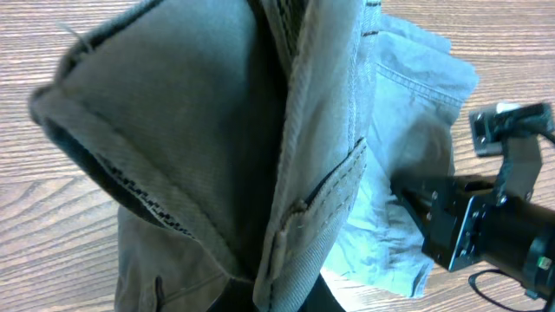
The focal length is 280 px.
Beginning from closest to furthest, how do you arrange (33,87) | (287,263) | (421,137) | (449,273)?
(287,263) < (33,87) < (421,137) < (449,273)

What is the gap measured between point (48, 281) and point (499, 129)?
40.7 cm

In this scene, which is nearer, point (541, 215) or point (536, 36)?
point (541, 215)

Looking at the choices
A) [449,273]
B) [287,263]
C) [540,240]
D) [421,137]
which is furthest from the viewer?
[449,273]

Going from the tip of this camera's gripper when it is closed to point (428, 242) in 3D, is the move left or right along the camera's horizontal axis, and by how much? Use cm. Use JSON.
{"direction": "right", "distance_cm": 12.3}

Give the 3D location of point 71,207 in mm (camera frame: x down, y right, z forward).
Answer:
(48, -195, 263)

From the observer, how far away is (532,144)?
20.4 centimetres

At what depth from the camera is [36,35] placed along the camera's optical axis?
0.252 metres

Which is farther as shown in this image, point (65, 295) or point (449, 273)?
point (449, 273)

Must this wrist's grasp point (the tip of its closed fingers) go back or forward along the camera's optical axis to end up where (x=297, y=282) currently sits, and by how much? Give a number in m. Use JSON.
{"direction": "back", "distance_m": 0.030}

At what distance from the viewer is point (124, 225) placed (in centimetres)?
26.5

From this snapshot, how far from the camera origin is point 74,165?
0.262 m

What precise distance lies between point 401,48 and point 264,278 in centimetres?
32.8

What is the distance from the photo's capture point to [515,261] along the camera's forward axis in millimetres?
191

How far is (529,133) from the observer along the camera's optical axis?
0.655 feet

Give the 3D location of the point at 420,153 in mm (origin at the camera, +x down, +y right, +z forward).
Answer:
(-3, 163, 323)

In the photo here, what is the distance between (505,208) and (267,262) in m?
0.220

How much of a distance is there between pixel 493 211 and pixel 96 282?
1.154 feet

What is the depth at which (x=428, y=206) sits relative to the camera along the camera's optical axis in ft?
0.892

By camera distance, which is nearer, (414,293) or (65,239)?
(65,239)

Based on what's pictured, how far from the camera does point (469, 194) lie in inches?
8.11

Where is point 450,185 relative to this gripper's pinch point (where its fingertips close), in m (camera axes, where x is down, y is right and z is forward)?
(-0.010, 0.138, 0.128)

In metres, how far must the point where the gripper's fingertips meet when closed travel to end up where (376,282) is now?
0.274

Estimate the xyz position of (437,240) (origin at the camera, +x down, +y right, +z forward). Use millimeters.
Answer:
(66, 125, 220)

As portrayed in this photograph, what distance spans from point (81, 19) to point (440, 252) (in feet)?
1.219

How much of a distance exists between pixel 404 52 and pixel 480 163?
172 millimetres

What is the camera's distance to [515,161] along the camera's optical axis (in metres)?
0.202
